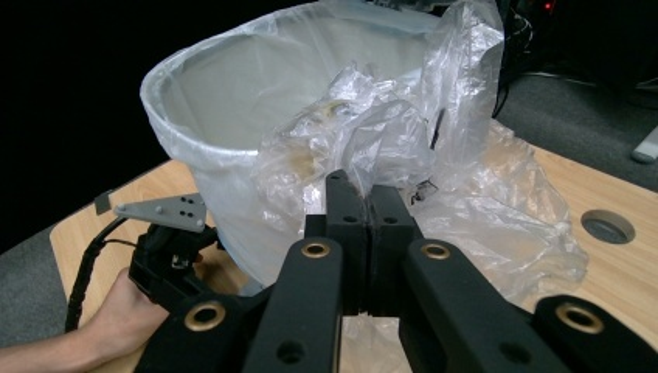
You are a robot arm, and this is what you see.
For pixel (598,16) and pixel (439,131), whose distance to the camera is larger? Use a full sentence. In this photo, of pixel (598,16) and pixel (439,131), the more distant one is pixel (598,16).
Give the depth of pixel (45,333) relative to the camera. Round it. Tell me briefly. The image puts pixel (45,333) at a depth of 1.08m.
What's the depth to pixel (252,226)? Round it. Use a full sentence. Relative to the camera, pixel (252,226) sits at a depth of 0.19m.
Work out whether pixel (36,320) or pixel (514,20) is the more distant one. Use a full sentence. Of the pair pixel (36,320) and pixel (514,20), the one farther out is pixel (514,20).
